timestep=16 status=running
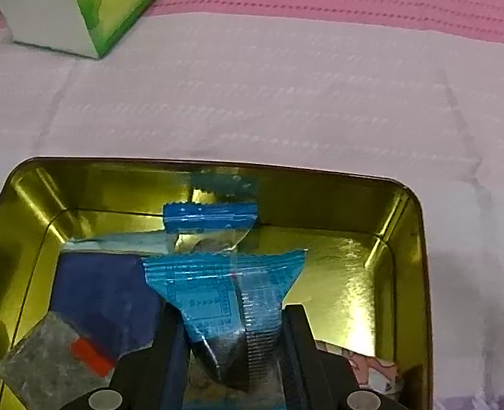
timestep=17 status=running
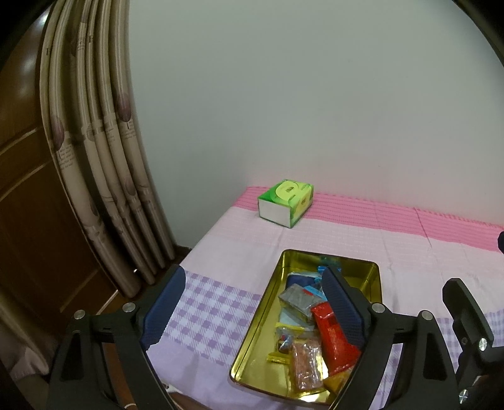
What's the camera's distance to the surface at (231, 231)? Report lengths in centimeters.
46.7 cm
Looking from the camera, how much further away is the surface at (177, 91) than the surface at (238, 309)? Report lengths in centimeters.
27.6 cm
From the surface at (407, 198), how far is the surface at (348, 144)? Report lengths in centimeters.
26.6 cm
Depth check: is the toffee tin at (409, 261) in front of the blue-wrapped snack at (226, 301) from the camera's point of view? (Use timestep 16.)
no
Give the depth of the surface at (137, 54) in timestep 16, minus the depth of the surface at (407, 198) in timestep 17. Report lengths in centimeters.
-18.3 cm
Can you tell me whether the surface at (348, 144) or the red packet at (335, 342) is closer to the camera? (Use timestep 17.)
the red packet at (335, 342)
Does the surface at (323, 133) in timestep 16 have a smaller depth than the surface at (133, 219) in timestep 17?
yes
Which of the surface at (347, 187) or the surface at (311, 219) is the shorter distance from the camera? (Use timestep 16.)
the surface at (347, 187)
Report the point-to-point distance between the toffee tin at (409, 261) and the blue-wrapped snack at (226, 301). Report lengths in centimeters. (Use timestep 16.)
8.6 cm
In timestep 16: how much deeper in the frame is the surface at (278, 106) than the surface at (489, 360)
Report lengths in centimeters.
8.0 cm
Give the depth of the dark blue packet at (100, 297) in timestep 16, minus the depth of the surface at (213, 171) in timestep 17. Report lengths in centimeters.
-52.7 cm
